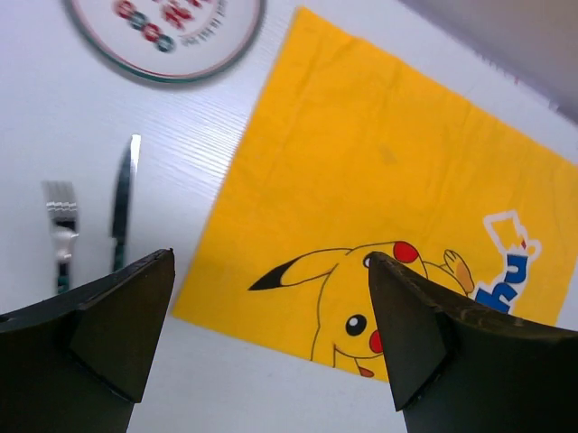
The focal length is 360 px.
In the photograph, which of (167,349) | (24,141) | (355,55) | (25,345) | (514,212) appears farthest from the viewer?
(514,212)

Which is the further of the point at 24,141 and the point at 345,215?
the point at 345,215

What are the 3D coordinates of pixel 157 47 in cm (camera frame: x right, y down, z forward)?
(-13.1, -18.2, 37.0)

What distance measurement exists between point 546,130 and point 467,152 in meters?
0.150

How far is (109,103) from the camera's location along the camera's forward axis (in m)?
0.363

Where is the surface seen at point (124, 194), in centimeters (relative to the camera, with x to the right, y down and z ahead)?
(-16.7, -2.7, 37.3)

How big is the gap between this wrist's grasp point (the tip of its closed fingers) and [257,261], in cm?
26.9

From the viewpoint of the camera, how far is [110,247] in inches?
14.73

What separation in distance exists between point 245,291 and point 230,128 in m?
0.188

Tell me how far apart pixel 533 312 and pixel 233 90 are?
0.539m

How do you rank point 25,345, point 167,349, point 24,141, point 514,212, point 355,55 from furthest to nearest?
point 514,212, point 355,55, point 167,349, point 24,141, point 25,345

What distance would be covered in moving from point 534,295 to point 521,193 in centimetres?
15.8

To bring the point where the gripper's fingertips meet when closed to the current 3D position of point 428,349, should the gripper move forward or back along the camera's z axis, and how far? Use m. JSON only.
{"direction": "back", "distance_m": 0.062}

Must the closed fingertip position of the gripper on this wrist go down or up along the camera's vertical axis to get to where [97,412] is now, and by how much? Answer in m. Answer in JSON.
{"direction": "down", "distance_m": 0.034}

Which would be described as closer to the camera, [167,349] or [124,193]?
[124,193]

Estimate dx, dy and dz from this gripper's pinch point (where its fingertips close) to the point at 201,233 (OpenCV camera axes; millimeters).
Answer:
(-84, -2, 248)

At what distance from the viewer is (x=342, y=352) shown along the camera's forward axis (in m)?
0.454

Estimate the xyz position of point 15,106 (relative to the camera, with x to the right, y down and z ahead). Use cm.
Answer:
(-26.0, -11.1, 34.2)

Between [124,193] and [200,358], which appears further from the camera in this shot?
[200,358]

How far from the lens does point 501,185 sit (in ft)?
1.633

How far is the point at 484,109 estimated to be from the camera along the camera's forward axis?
0.485 m

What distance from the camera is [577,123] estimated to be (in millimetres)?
538

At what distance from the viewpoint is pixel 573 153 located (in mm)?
534

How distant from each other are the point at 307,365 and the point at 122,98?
0.375 m

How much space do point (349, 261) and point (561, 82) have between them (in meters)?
0.387

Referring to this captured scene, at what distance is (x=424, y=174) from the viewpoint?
0.462 m

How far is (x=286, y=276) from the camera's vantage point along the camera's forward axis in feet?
1.397
